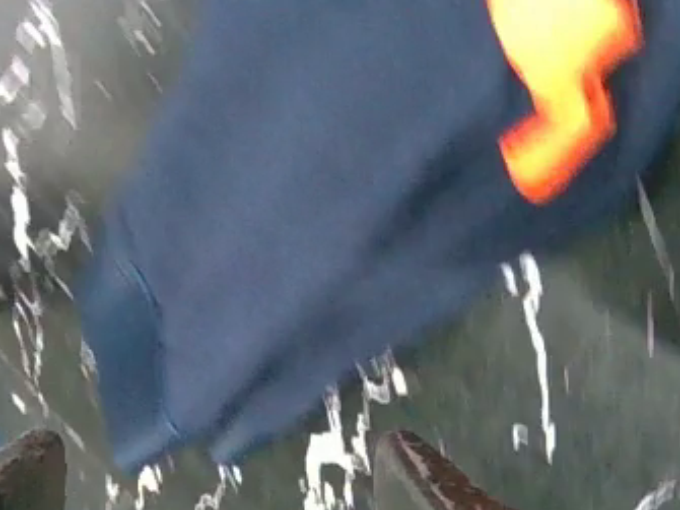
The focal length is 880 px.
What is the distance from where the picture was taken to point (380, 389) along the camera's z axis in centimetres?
22.3

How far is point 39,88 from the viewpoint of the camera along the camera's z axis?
11.60 inches

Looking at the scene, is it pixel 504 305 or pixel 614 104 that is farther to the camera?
pixel 504 305

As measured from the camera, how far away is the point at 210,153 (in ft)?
0.706

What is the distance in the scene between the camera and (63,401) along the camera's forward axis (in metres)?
0.365

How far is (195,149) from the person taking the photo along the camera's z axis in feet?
0.718

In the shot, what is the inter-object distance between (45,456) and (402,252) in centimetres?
8.8

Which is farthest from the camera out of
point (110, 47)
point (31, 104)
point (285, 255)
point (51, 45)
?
point (31, 104)

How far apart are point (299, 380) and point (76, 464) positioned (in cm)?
19.6

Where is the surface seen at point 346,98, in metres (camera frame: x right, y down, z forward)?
(0.001, -0.031, 0.182)

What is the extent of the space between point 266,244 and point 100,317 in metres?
0.085

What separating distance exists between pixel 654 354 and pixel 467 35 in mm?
68

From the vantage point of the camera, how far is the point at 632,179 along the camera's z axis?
160 mm

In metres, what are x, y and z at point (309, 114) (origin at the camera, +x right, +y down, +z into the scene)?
(-0.007, -0.029, 0.190)

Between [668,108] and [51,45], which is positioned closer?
[668,108]

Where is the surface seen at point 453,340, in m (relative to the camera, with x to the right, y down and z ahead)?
(0.025, 0.020, 0.201)

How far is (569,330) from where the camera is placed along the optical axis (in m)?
0.179

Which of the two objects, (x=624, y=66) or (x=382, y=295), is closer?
(x=624, y=66)

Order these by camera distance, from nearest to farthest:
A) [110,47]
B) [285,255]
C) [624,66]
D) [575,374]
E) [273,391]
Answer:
[624,66] → [575,374] → [285,255] → [273,391] → [110,47]

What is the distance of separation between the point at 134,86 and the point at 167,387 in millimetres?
89

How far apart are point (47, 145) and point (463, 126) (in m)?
0.187

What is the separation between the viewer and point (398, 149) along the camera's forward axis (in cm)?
17.4

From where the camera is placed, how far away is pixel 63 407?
36.7 cm
